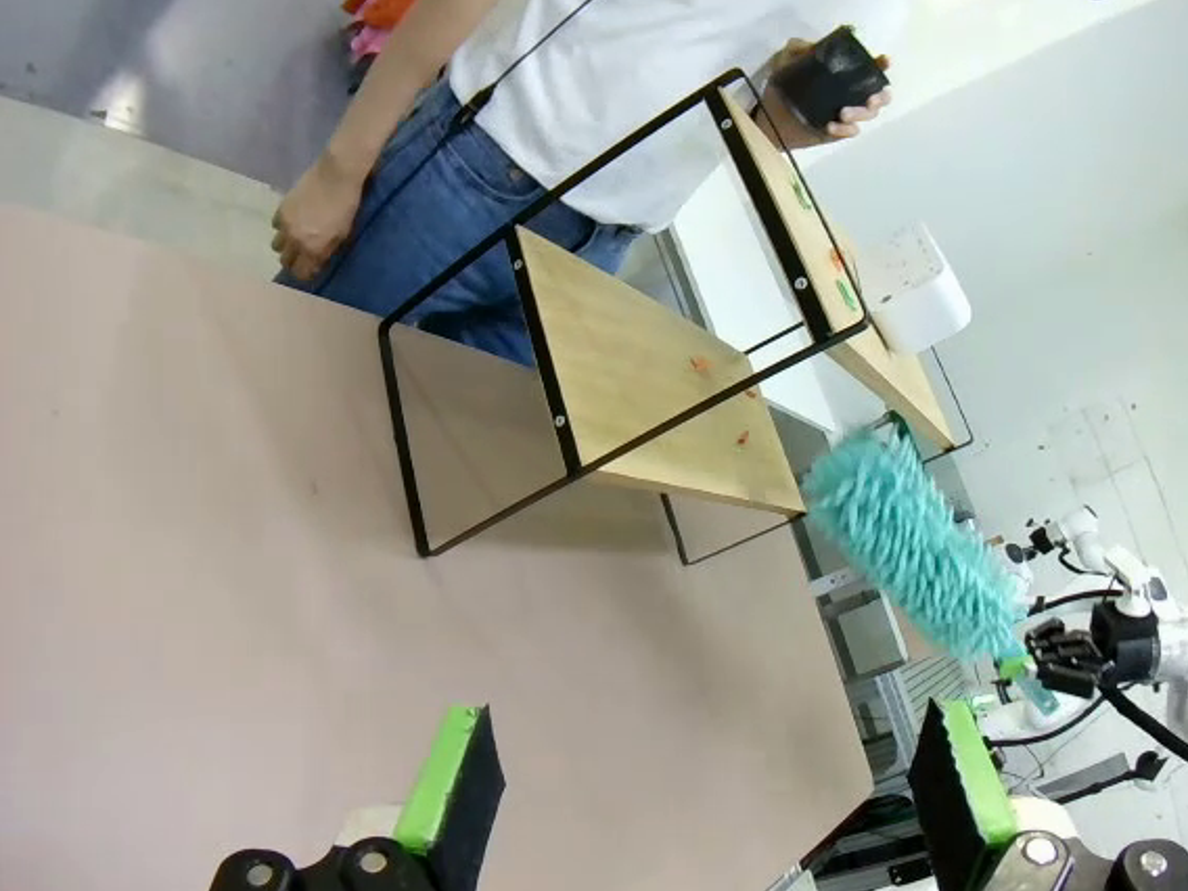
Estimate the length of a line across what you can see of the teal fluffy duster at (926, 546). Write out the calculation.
Real span ≈ 9.2 cm
Edge pixels: (876, 584), (955, 525)
Span in the image = √((955 − 876)² + (584 − 525)²) = 99 px
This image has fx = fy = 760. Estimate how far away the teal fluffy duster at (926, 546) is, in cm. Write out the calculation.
Distance from the camera = focal length × real span ÷ span in the image = 760 × 9.2 ÷ 99 = 70.6 cm
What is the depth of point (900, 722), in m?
2.085
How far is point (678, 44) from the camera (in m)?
0.629
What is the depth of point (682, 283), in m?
1.381
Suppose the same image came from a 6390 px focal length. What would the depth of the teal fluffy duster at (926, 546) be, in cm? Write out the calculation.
Distance from the camera = focal length × real span ÷ span in the image = 6390 × 9.2 ÷ 99 = 593.8 cm
